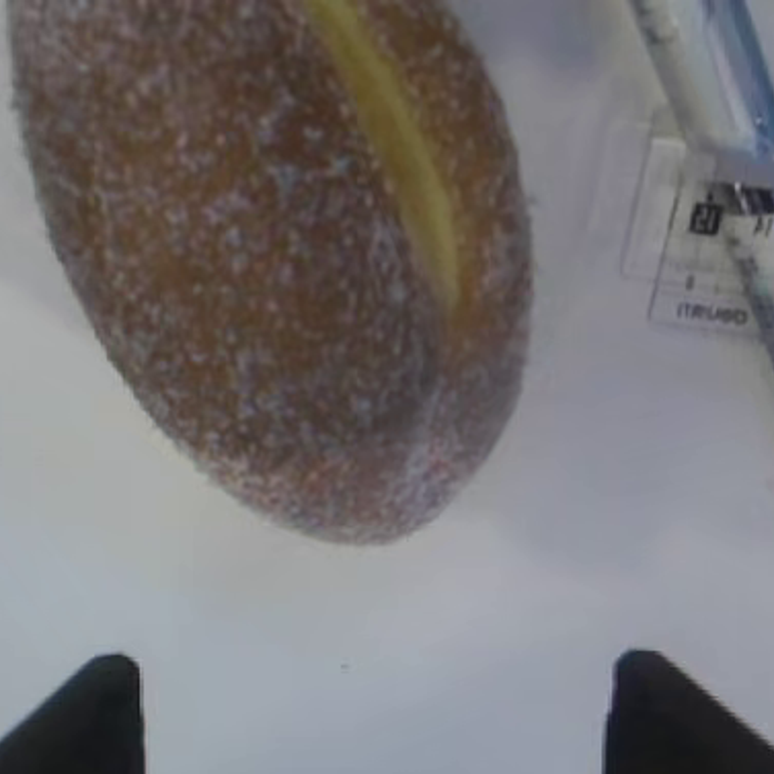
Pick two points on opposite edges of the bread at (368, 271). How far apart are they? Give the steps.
Physical size: about 5.9 cm
Opposite edges: (68, 271), (530, 271)
Size in the image = 530 - 68 = 462 px
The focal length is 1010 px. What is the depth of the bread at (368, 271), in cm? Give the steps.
Distance from the camera = focal length * physical size / size in the image = 1010 * 5.9 / 462 = 12.9 cm
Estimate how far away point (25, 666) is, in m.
0.204
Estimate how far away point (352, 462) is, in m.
0.137
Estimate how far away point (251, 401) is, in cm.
12.8
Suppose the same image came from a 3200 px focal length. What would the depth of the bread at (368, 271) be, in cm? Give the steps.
Distance from the camera = focal length * physical size / size in the image = 3200 * 5.9 / 462 = 40.9 cm
